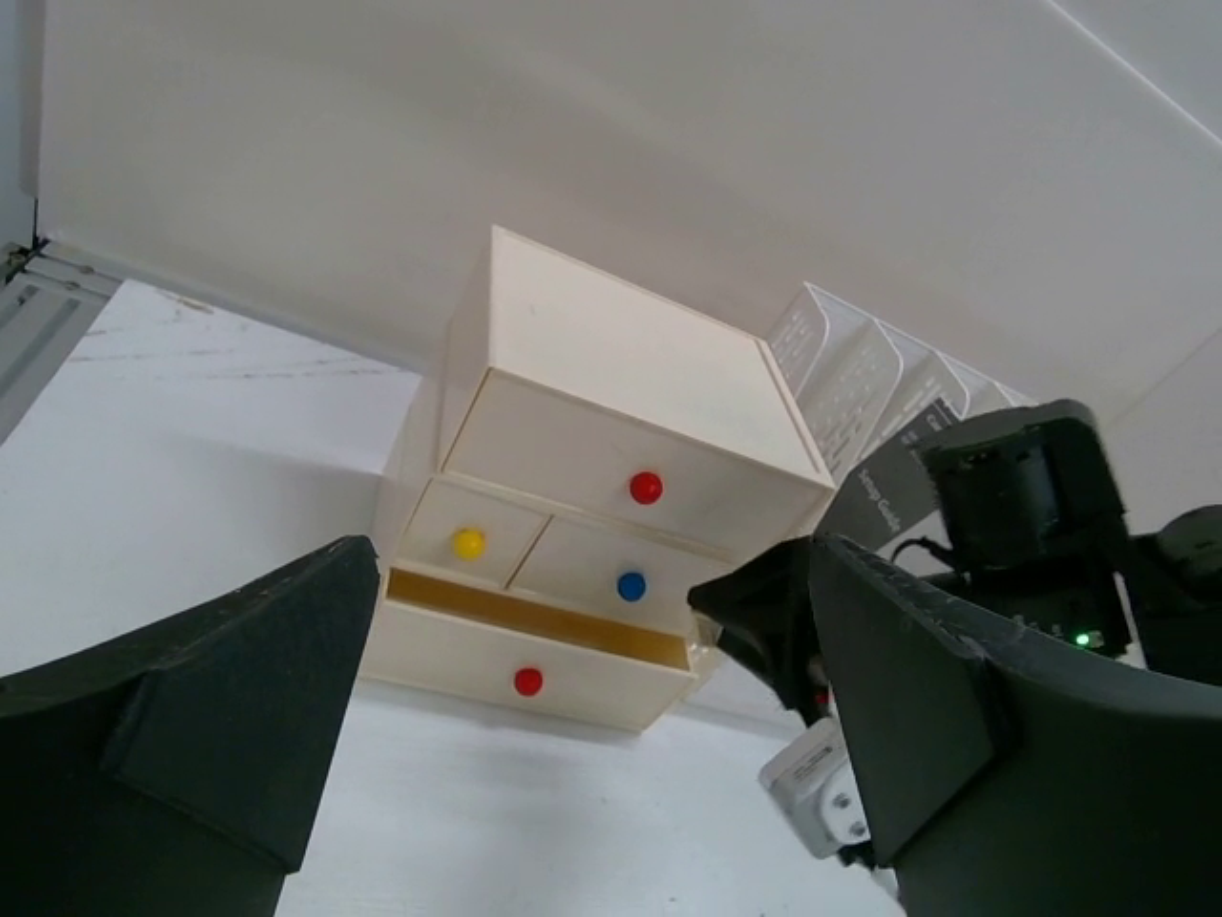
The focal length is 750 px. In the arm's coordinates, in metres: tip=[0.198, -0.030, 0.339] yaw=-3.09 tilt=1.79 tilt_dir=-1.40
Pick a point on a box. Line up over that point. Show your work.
Box: pixel (611, 438)
Going straight down, the gripper lands: below the picture
Gap right in the picture ~ 0.064 m
Gap up in the picture ~ 0.231 m
Picture right, in the arm's axes = (cos(yaw), sin(yaw)) = (cos(-3.09), sin(-3.09)) = (-0.999, -0.052)
Picture up, in the arm's axes = (-sin(yaw), cos(yaw)) = (0.052, -0.999)
Move = gap right * picture right + gap up * picture up = 0.064 * (-0.999, -0.052) + 0.231 * (0.052, -0.999) = (-0.052, -0.234) m
New position = tip + move = (0.198, -0.030) + (-0.052, -0.234) = (0.146, -0.264) m
Distance to move = sqrt((-0.052)**2 + (-0.234)**2) = 0.240 m
Lined up before moving (within 0.02 m)? 0.240 >= 0.02, so no
